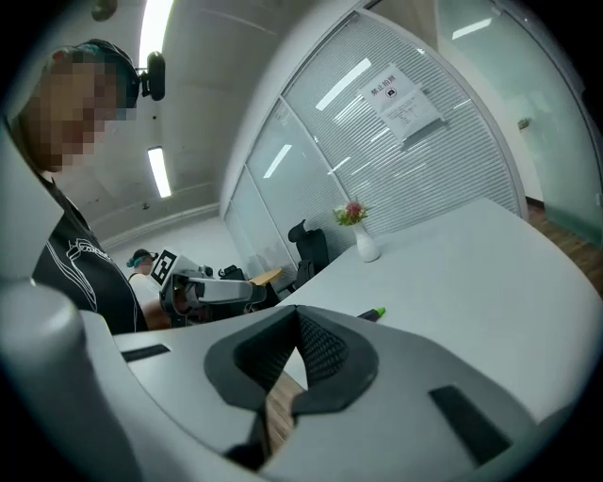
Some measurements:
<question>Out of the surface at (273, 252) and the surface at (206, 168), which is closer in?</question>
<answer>The surface at (273, 252).</answer>
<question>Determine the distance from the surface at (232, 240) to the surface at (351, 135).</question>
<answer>About 3.73 meters.</answer>
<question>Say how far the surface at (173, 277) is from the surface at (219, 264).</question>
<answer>About 3.86 meters.</answer>
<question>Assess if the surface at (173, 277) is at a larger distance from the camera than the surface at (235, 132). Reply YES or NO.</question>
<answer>NO.</answer>
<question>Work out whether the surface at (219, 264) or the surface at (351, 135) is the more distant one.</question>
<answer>The surface at (219, 264).</answer>
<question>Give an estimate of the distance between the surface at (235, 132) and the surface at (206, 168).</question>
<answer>About 1.67 meters.</answer>
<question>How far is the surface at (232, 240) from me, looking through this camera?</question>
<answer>About 3.73 meters.</answer>
